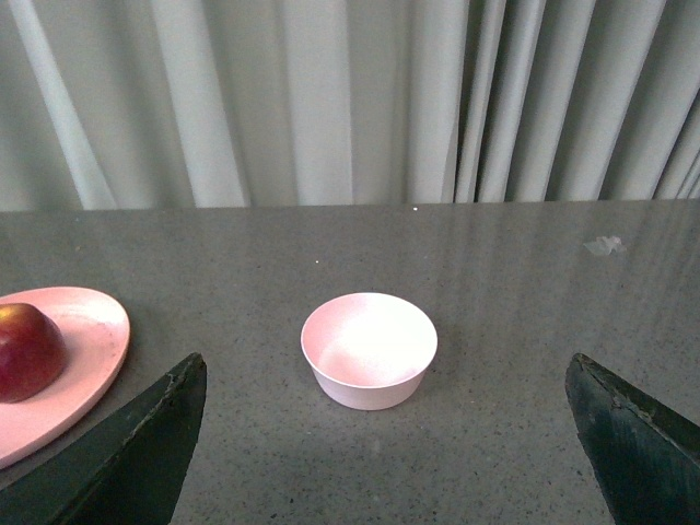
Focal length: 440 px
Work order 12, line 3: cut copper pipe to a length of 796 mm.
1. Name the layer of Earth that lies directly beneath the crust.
The mantle
2. From this vantage point, how far off is point (491, 348)?
Somewhere near 43.8 cm.
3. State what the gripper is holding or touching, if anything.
The gripper isn't holding or touching anything.
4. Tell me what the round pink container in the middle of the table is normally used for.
It is normally used for holding food or small items.
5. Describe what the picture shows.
A pink bowl sits on a dark grey speckled table between two black gripper fingers, with a red apple-like fruit on a pink plate at the left and a pale curtain behind.
6. I want to know how far point (397, 438) is from the bowl at (370, 348).
Roughly 10.0 cm in a straight line.
7. Please tell me the depth of the bowl at (370, 348) as seen from the camera.
Estimated at 43.1 cm.
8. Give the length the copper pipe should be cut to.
796 mm
